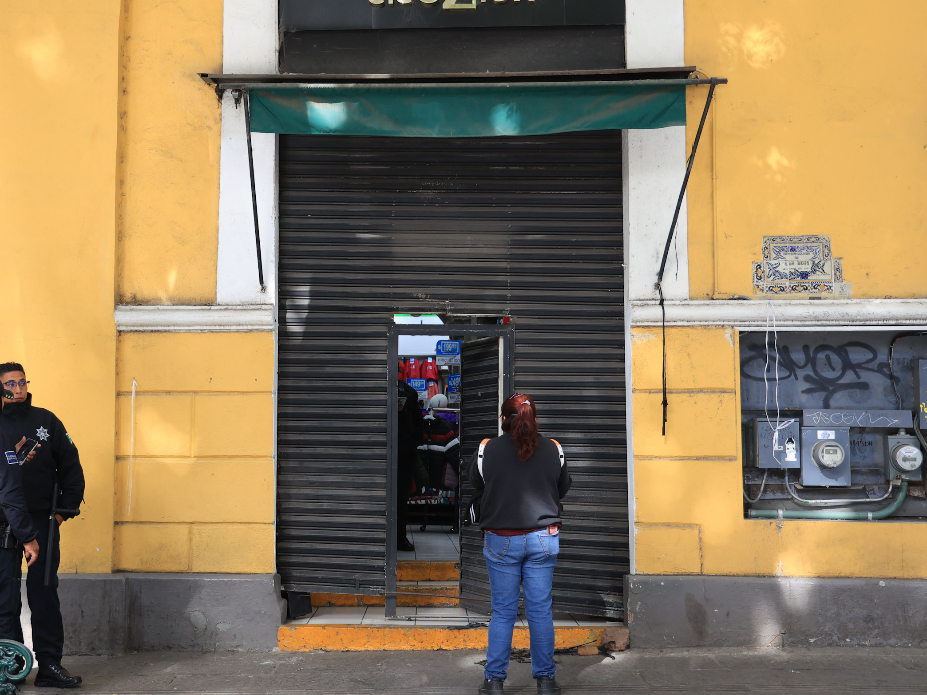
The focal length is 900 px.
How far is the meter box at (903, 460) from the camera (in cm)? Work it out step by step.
Edge pixels: (905, 433), (905, 479)
Real size: about 32.3 cm
Size in pixels = 479 - 433 = 46 px
Depth = focal length * real size / size in pixels = 900 * 32.3 / 46 = 632.0 cm
